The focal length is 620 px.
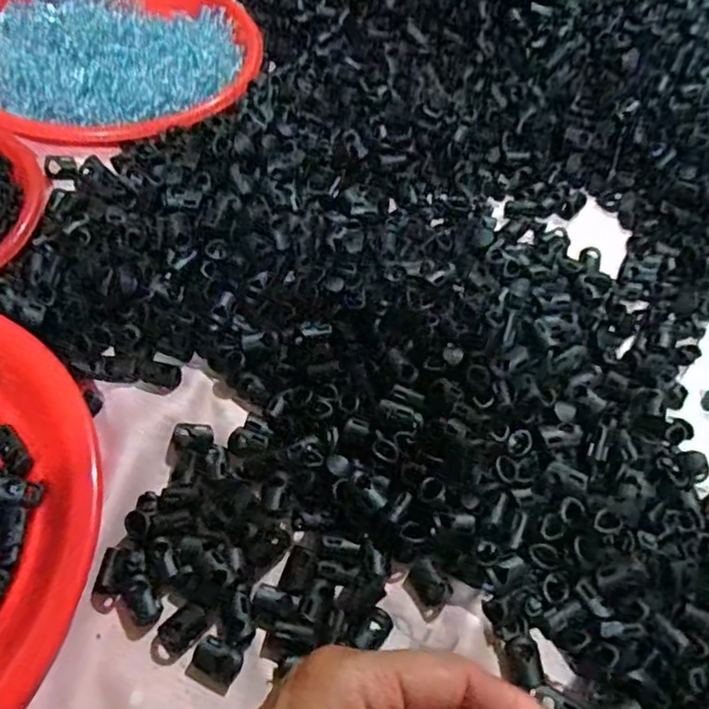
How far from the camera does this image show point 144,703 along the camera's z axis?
23.7 cm

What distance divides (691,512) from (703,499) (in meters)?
0.018

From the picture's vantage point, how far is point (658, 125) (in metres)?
0.456

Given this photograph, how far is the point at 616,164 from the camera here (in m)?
0.452

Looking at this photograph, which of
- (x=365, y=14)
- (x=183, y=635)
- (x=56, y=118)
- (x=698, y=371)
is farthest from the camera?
(x=365, y=14)

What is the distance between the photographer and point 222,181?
357mm

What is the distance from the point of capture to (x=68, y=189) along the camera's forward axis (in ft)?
1.257

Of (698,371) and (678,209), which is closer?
(698,371)

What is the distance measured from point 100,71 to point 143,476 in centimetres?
30.2

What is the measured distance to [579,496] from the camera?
0.933 feet

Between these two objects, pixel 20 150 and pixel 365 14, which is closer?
pixel 20 150

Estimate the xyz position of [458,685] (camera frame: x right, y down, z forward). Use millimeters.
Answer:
(35, 113, 206)

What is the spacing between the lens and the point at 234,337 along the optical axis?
12.98 inches

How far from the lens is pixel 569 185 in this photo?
1.466ft

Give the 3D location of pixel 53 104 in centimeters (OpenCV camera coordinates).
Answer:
(-20.5, -16.9, 41.9)

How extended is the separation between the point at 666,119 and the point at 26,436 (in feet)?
1.493

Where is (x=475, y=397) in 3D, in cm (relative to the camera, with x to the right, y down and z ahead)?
(5.9, 2.2, 31.0)

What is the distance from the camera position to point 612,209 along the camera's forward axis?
0.445m

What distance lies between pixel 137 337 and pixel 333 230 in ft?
0.421

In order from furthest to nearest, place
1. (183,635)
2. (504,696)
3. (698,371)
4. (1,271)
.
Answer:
(698,371)
(1,271)
(183,635)
(504,696)

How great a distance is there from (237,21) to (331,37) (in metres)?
0.081

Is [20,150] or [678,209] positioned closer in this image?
[20,150]

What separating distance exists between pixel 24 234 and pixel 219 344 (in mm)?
139
